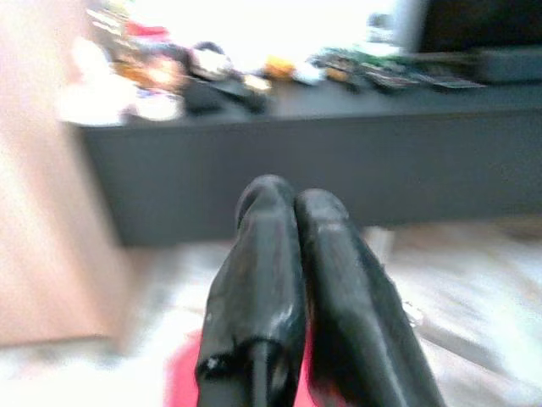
Euclidean the surface at (313, 52)–the surface at (38, 174) ... 78.6 centimeters
depth excess of the surface at (313, 52) over the surface at (174, 91) ... 21.1 centimeters
Distance (the surface at (174, 91), the surface at (118, 204)) ... 29.6 centimeters
the surface at (493, 211) distance to camera ... 88.2 centimeters
